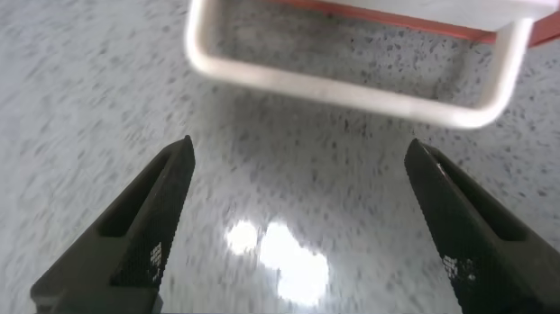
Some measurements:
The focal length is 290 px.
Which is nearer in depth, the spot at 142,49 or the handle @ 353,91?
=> the handle @ 353,91
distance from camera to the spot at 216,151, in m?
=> approx. 0.183 meters
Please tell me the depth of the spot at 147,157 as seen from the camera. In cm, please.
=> approx. 18.6 centimeters
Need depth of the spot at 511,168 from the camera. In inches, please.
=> approx. 6.8 inches
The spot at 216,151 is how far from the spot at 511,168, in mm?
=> approx. 177 millimeters
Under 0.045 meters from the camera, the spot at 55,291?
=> no
